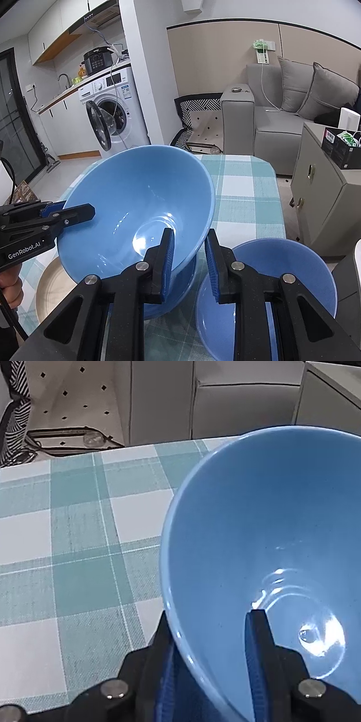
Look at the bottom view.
Tell me which of the point at (95, 655) and the sofa @ (252, 375) is more distant from the lens.
The sofa @ (252, 375) is farther.
Checking: how far is the point at (183, 529) from the sofa @ (252, 375)? Round it.
About 102 cm.
The point at (183, 529) and the point at (111, 659): which is further from the camera?
The point at (111, 659) sits farther back.
The point at (315, 367): more than 160 cm from the lens or not? Yes or no?
no
Could you figure out which of the point at (252, 456) and the point at (192, 423) is farther away?
I think the point at (192, 423).
Quick one: depth of the point at (89, 596)? Round it.
The camera is 33 cm from the point at (89, 596).
